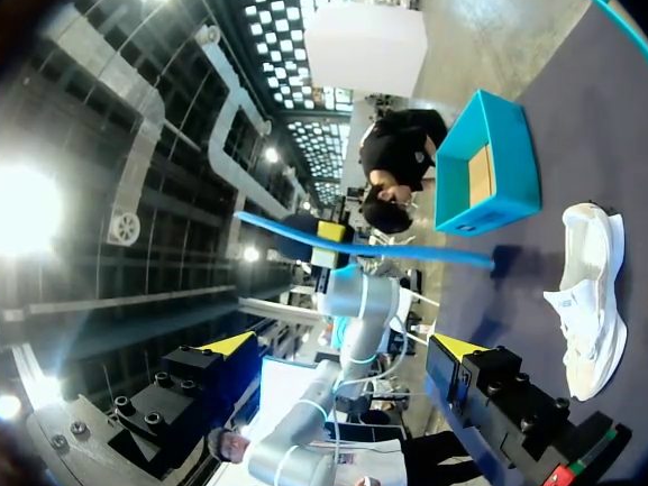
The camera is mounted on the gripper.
range to the point at <489, 220>: 0.49 m
Euclidean the point at <171, 333>–the point at <339, 427>: 3.86 m
depth difference (the point at <324, 150> farther than the point at <449, 286>): 6.77 m
depth reading for the point at <171, 333>: 4.01 m
proximity winner the point at <339, 427> vs the point at <498, 130>: the point at <498, 130>
point-to-point distance the point at <324, 150>–the point at <489, 220>: 7.73 m
camera range to the point at <316, 190>: 8.02 m
